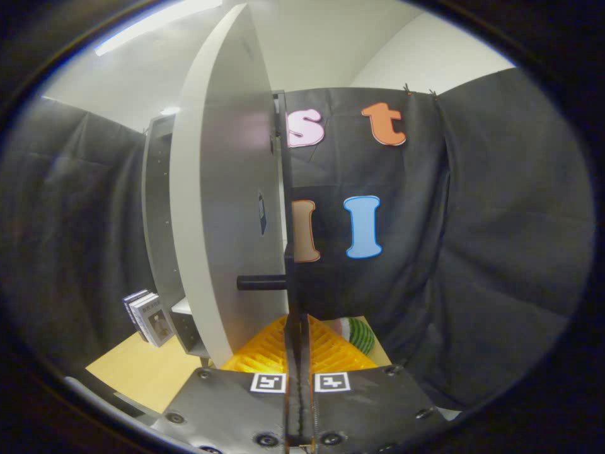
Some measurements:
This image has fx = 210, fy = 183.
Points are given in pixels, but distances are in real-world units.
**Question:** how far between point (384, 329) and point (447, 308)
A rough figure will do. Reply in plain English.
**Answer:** Going straight from point (384, 329) to point (447, 308) covers 15 inches.

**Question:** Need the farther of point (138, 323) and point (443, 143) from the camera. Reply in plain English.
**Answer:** Between point (138, 323) and point (443, 143), the greater distance from the camera belongs to point (443, 143).

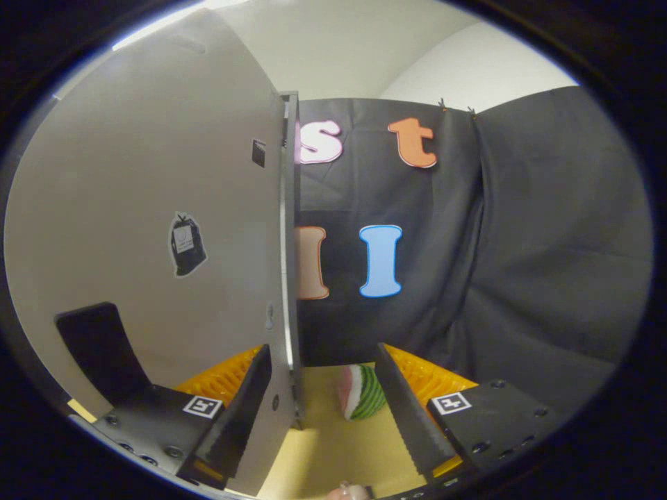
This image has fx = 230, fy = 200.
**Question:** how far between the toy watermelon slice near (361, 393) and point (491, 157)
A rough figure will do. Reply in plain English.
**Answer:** Going straight from the toy watermelon slice near (361, 393) to point (491, 157) covers 43 inches.

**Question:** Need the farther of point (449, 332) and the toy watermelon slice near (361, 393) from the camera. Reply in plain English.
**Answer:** Between point (449, 332) and the toy watermelon slice near (361, 393), the greater distance from the camera belongs to point (449, 332).

